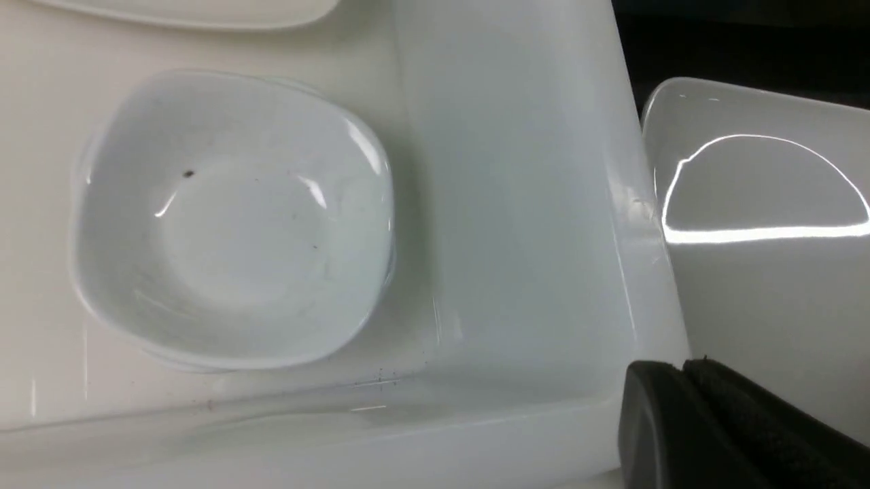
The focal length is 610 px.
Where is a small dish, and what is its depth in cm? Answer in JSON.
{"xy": [232, 216], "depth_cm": 28.4}
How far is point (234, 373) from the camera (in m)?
0.278
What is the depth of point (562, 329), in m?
0.219
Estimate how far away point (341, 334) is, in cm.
26.2
